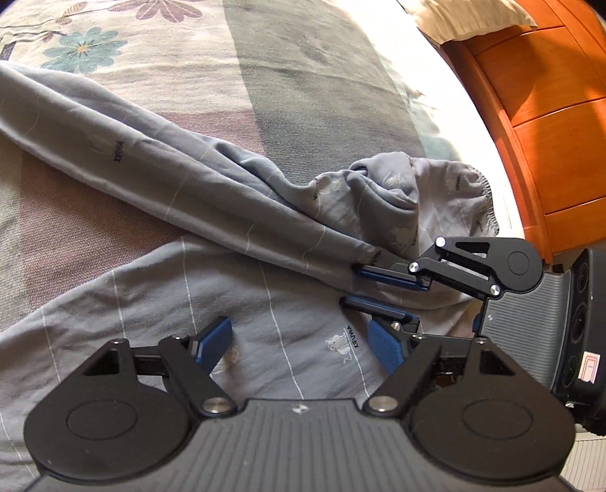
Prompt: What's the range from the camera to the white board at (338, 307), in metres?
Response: not in frame

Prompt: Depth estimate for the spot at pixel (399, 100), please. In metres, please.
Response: 0.33 metres

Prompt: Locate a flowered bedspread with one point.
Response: (171, 80)

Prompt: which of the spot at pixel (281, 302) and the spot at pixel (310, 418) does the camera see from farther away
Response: the spot at pixel (281, 302)

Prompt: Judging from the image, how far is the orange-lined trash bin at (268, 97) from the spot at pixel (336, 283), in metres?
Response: not found

